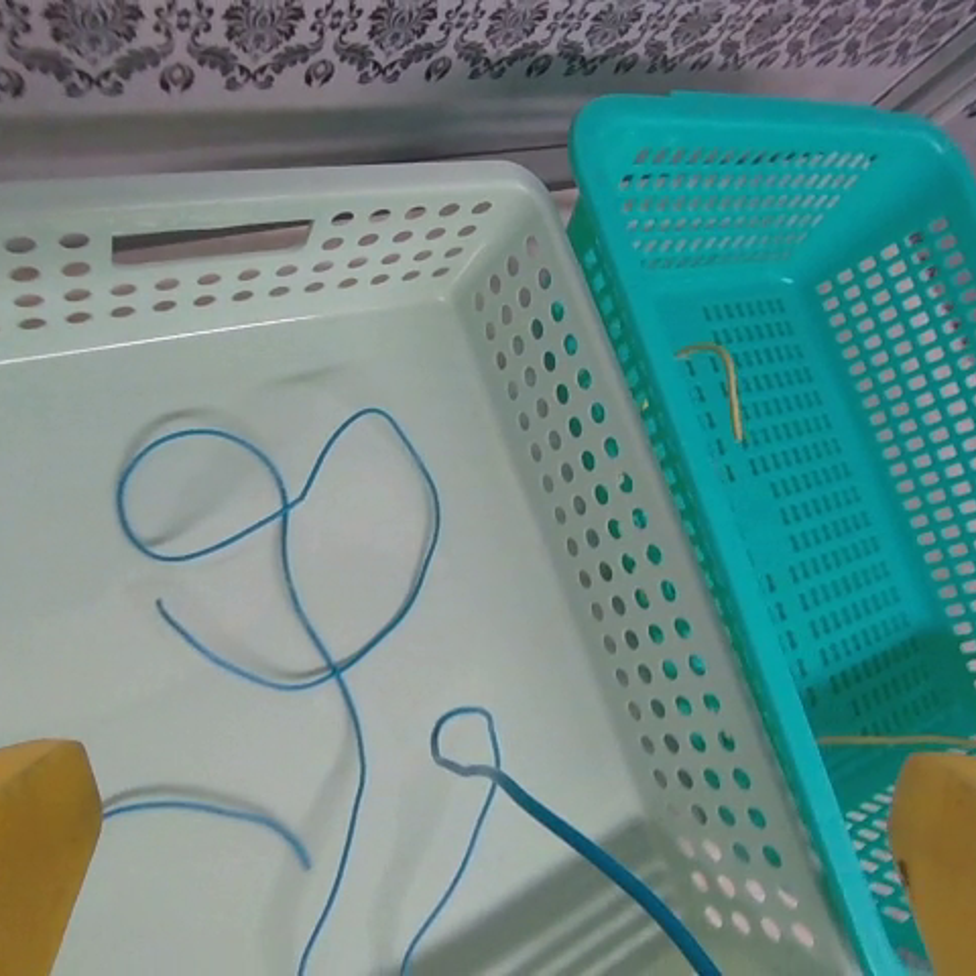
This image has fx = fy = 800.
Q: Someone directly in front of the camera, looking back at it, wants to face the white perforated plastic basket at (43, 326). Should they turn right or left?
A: Right
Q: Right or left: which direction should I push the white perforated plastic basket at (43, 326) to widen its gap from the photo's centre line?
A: Left
